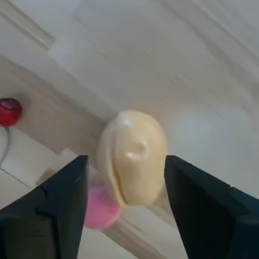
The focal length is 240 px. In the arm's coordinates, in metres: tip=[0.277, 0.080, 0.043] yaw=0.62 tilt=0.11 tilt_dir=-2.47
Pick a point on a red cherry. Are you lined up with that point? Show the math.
Red cherry: pixel (6, 112)
Spot straight below the gripper: (133, 144)
Error right in the image ≈ -0.083 m
Error up in the image ≈ 0.010 m
Image right, in the arm's axes = (cos(yaw), sin(yaw)) = (cos(0.62), sin(0.62)) = (0.814, 0.581)
Image up, in the arm's axes = (-sin(yaw), cos(yaw)) = (-0.581, 0.814)
Move = error right × image right + error up × image up = -0.083 × (0.814, 0.581) + 0.010 × (-0.581, 0.814) = (-0.073, -0.040) m
Goal = tip + move = (0.277, 0.080) + (-0.073, -0.040) = (0.204, 0.040) m
Length of the move = √((-0.073)² + (-0.040)²) = 0.083 m
Lined up (within 0.02 m)? 0.083 ≥ 0.02, so no
